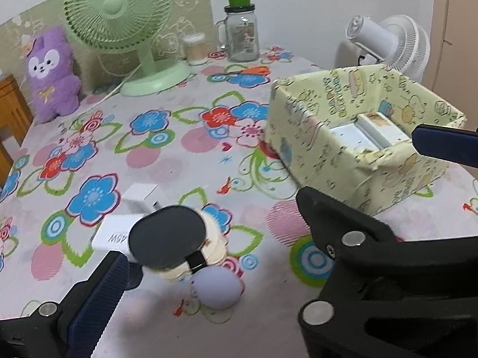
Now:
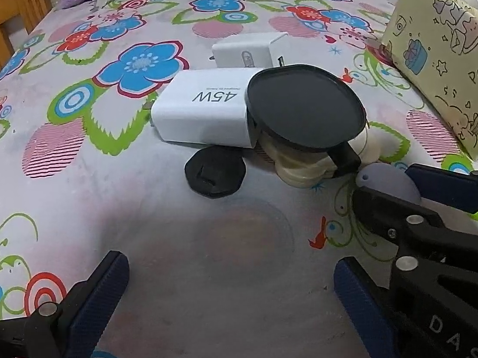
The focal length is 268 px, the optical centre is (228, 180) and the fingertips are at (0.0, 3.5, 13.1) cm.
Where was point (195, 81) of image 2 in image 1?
[111, 225]
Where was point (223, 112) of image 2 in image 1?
[121, 248]
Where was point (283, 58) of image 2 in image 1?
[158, 202]
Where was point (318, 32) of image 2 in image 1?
[218, 140]
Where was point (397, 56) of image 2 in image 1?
[278, 150]
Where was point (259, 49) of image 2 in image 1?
[140, 202]
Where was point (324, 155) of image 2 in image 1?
[181, 263]
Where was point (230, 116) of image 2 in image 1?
[124, 251]
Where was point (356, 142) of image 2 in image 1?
[206, 250]
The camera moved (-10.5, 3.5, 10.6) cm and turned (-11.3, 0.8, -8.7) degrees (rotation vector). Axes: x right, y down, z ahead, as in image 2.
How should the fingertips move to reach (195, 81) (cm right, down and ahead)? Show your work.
Match in image 1: (111, 225)
Lens distortion: too large to triangulate
Depth ≈ 14.6 cm
Right of the camera ≈ -1.9 cm
Down from the camera ≈ -5.7 cm
From the fingertips = (right, down, depth) - fingertips = (-1.9, -5.7, 14.6) - (0.0, 3.5, 13.1) = (-1.9, -9.2, 1.5) cm
Between the fingers? no
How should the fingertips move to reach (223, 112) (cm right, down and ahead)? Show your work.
Match in image 1: (121, 248)
Lens distortion: too large to triangulate
Depth ≈ 12.9 cm
Right of the camera = (x - centre x) * depth / focal length = (223 - 228) * 12.9 / 268 = -0.2 cm
Down from the camera = (y - centre y) * depth / focal length = (112 - 180) * 12.9 / 268 = -3.3 cm
From the fingertips = (right, down, depth) - fingertips = (-0.2, -3.3, 12.9) - (0.0, 3.5, 13.1) = (-0.2, -6.8, -0.2) cm
Between the fingers? no
